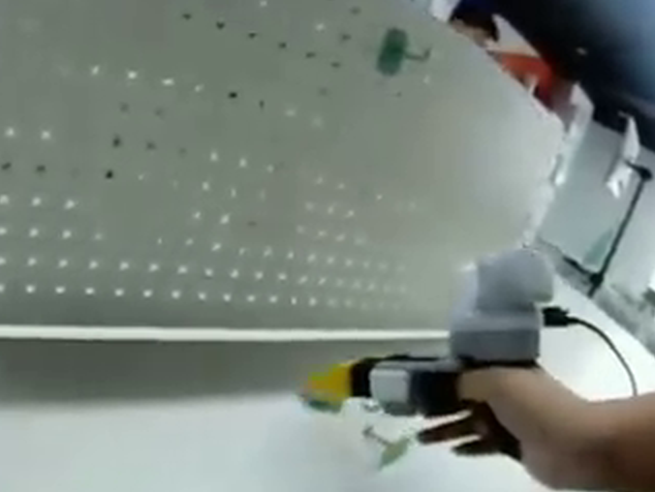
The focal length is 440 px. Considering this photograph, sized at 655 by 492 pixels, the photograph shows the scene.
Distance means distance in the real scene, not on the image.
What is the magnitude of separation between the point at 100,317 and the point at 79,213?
102mm

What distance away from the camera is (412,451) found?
387mm

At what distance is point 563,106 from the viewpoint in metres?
4.171

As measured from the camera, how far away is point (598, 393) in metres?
0.771

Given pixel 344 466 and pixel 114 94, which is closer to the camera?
pixel 114 94

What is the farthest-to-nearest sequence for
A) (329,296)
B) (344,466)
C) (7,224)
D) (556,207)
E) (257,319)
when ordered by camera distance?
(556,207) → (329,296) → (257,319) → (344,466) → (7,224)

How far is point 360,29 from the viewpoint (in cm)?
34.6

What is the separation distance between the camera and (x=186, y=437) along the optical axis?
29.5 cm

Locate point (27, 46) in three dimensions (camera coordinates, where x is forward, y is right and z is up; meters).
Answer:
(0.218, -0.182, 0.143)

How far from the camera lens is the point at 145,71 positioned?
27.3 cm

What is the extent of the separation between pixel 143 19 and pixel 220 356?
0.303 metres

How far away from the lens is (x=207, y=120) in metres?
0.316

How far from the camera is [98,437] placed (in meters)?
0.256

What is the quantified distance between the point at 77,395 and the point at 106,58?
9.90 inches

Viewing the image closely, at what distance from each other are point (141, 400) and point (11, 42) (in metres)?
0.286

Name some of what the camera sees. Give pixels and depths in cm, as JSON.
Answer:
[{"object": "plate", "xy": [184, 129], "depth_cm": 30.9}]

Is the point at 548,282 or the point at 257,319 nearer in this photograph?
the point at 548,282

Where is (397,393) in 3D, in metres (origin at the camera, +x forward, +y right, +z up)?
(0.299, 0.053, -0.102)
